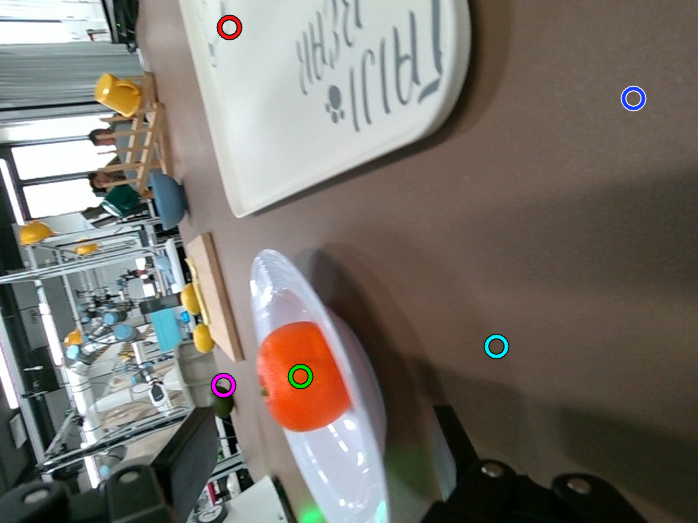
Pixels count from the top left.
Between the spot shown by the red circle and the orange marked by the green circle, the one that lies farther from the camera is the spot shown by the red circle.
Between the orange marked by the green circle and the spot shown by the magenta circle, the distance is 1.085 meters.
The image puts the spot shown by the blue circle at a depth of 0.099 meters.
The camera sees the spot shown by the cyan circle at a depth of 0.161 meters.
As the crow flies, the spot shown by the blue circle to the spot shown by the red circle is 0.341 meters.
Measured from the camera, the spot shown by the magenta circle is 1.251 meters away.
